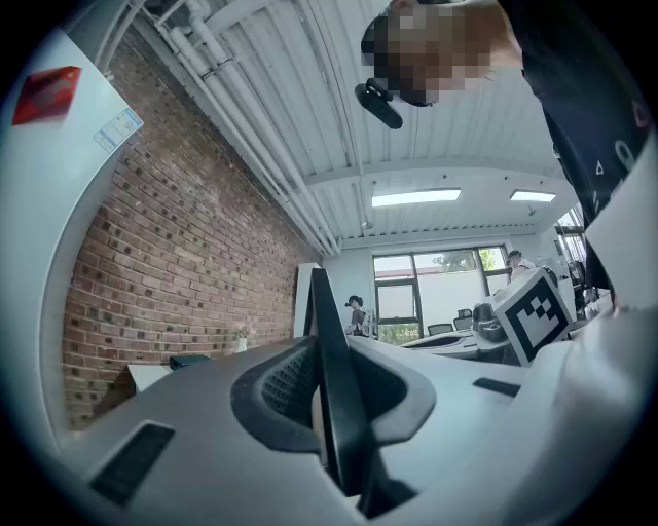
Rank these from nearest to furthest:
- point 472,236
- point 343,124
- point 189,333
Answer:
point 189,333
point 343,124
point 472,236

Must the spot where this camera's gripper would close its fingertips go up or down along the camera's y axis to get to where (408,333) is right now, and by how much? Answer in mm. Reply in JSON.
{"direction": "down", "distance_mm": 1570}

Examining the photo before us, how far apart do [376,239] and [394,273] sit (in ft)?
2.98

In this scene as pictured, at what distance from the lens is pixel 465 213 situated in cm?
259.2

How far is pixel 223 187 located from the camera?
1.17 meters

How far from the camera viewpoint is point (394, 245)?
11.598 ft

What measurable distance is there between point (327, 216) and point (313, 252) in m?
0.81

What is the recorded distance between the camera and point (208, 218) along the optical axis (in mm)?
1026

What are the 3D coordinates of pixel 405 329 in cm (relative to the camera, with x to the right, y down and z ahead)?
(170.2, 153.7, 308.2)

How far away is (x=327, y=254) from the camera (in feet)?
12.03

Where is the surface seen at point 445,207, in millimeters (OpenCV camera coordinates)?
(2259, -1026, 2516)

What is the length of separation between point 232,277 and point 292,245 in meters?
1.23

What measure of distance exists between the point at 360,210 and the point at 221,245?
7.553 feet

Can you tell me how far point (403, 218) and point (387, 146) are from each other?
1662mm

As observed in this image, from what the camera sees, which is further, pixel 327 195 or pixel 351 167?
pixel 327 195

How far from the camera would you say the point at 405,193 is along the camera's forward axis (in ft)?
5.83

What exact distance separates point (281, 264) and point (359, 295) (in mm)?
1938

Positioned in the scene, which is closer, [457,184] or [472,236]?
[457,184]

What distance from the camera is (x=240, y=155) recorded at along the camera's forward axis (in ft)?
4.36

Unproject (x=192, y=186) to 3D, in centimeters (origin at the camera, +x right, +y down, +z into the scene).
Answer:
(-100.5, -54.6, 87.4)

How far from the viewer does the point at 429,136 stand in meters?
1.37

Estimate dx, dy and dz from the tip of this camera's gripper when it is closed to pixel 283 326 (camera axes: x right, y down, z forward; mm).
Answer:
(-605, 821, 1810)

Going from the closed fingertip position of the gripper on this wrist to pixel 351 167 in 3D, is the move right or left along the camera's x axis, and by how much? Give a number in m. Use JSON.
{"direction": "right", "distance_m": 0.295}

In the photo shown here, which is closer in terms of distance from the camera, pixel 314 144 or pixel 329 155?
pixel 314 144

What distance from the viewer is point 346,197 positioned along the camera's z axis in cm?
247.1

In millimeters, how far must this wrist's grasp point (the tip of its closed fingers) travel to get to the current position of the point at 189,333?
1249

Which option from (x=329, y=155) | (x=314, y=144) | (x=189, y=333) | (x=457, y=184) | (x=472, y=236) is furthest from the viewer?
(x=472, y=236)
